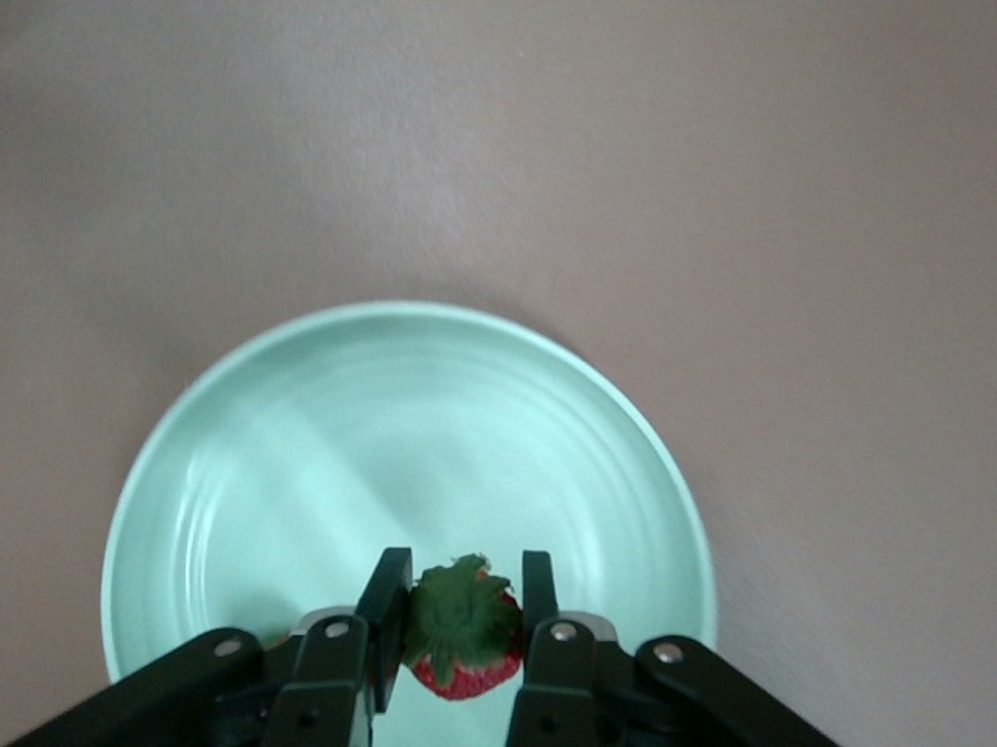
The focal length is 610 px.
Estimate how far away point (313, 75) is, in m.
0.214
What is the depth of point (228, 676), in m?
0.103
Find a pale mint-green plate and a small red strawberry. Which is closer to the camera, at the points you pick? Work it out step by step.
Pale mint-green plate: pixel (433, 428), depth ≈ 21.1 cm
Small red strawberry: pixel (465, 621), depth ≈ 14.3 cm
Comparison: 14.3 < 21.1
Answer: small red strawberry
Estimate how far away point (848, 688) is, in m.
0.219
